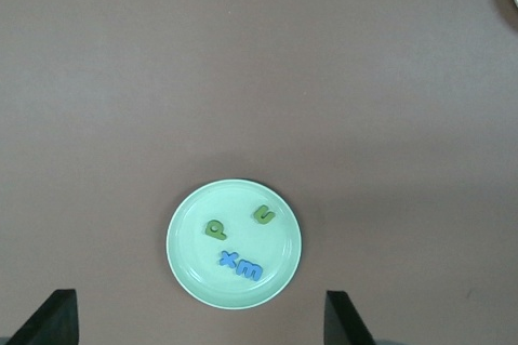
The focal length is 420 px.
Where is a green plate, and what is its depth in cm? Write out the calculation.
Pixel: (198, 265)
Edge pixels: (165, 244), (302, 244)
Size in pixels = 302 - 165 = 137 px
Physical size ≈ 20.2 cm
Depth = focal length * physical size / size in pixels = 420 * 20.2 / 137 = 61.9 cm
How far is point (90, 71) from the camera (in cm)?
61.7
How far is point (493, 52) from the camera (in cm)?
61.4
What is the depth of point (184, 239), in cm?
63.9
